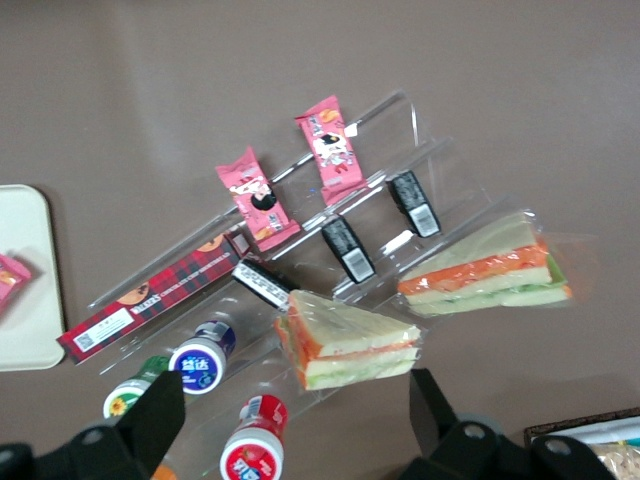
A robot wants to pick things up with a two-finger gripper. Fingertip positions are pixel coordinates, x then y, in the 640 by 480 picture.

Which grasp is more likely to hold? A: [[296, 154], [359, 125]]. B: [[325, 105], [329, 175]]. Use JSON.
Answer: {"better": "A", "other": "too_narrow"}

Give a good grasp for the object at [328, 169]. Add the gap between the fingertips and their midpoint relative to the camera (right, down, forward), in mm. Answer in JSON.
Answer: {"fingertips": [[306, 161], [356, 143]], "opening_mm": 68, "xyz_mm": [9, -114, 497]}

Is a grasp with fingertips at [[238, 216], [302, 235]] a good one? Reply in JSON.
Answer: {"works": false, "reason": "blocked"}

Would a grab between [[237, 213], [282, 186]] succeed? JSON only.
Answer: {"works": true}

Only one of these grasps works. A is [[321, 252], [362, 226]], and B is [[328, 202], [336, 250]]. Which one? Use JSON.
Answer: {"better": "A", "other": "finger_hits_object"}

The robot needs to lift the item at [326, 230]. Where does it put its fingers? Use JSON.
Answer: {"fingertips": [[312, 246], [378, 244]]}

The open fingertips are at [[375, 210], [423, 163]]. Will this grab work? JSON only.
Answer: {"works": true}

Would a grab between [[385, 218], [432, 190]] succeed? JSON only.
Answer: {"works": true}

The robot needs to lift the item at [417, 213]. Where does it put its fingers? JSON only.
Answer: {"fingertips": [[390, 215], [429, 194]]}

